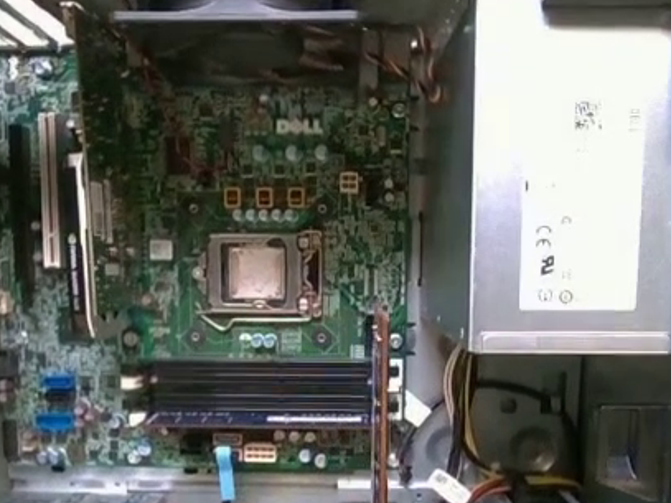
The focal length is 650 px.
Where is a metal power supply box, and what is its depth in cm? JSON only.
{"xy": [561, 197], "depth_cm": 23.4}
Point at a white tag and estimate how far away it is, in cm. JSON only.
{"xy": [450, 490], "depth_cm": 36.9}
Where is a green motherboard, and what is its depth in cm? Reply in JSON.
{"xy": [246, 205], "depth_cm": 37.7}
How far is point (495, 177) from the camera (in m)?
0.23
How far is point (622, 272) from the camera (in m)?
0.24
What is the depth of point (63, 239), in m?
0.37
